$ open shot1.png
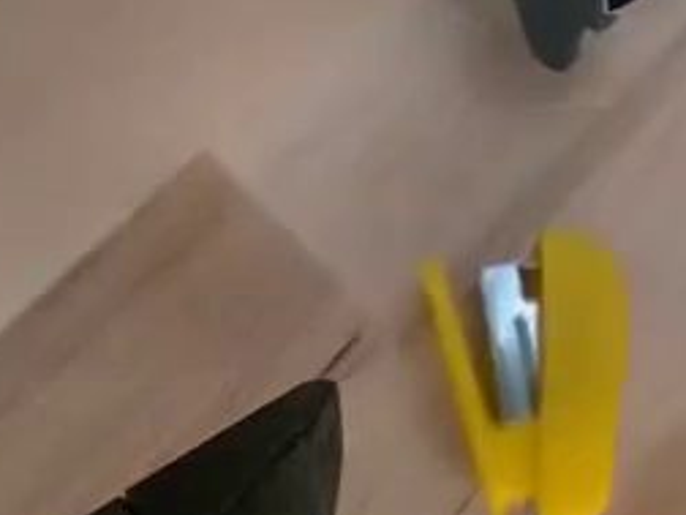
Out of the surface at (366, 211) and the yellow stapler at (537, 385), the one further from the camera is the surface at (366, 211).
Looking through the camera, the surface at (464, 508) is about 0.13 m away.
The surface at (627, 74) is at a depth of 0.14 m.
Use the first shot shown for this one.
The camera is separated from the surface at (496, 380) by 0.11 m.
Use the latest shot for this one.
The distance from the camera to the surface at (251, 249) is 0.14 m.
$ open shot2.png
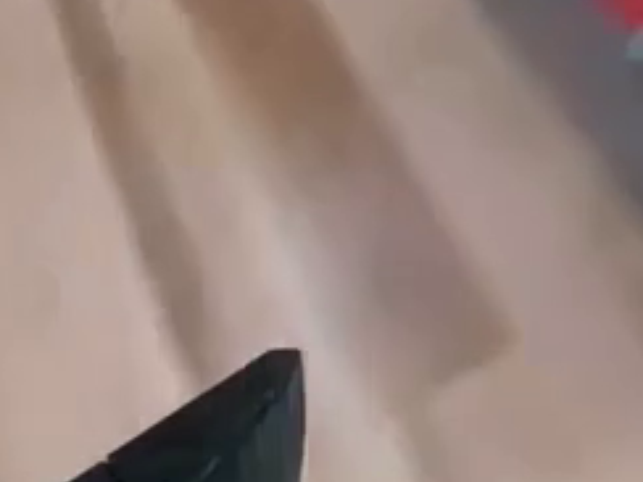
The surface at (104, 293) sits 0.27 m from the camera.
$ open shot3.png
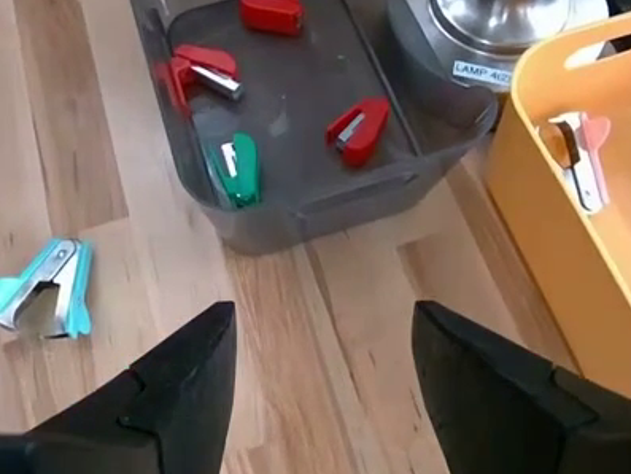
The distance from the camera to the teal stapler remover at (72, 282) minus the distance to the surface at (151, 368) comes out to 0.18 m.
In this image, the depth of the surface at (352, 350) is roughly 0.27 m.
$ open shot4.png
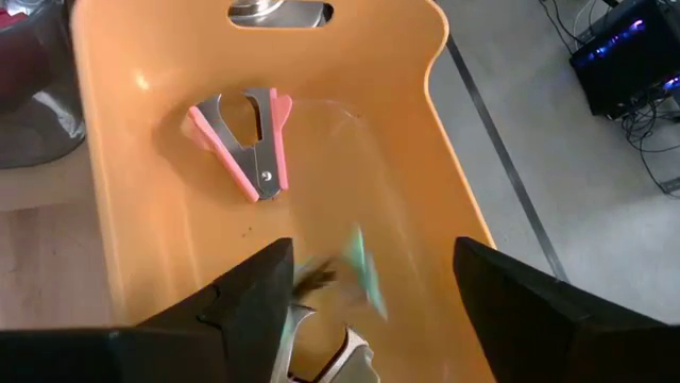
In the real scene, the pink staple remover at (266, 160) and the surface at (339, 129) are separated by 0.05 m, point to point.
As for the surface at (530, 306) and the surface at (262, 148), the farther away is the surface at (262, 148).
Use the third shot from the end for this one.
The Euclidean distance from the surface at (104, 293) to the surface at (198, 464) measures 0.20 m.
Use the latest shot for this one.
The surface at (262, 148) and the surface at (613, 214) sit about 2.20 m from each other.
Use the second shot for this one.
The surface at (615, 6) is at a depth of 0.24 m.
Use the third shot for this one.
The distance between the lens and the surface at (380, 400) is 0.26 m.
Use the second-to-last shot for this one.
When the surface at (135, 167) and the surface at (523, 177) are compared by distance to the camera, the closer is the surface at (523, 177).
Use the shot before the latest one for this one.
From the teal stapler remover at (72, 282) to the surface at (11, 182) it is 0.08 m.
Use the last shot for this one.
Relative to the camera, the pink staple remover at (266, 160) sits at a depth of 0.17 m.
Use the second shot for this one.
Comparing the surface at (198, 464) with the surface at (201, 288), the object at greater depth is the surface at (201, 288).
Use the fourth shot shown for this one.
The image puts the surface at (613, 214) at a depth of 1.81 m.
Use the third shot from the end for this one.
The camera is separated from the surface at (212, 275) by 0.26 m.
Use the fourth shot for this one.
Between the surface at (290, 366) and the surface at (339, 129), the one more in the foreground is the surface at (290, 366).
